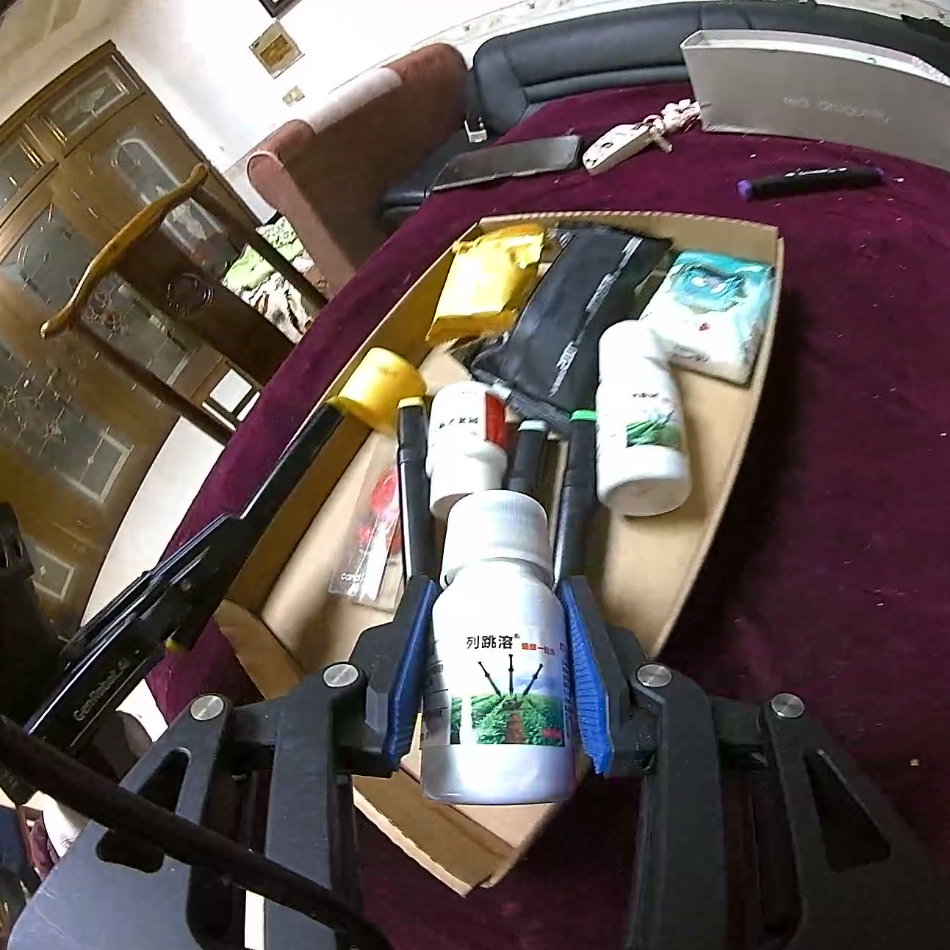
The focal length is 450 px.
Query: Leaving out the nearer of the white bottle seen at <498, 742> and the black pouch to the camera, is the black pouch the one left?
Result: yes
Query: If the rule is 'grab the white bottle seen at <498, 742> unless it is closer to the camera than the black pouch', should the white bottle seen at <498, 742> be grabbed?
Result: no
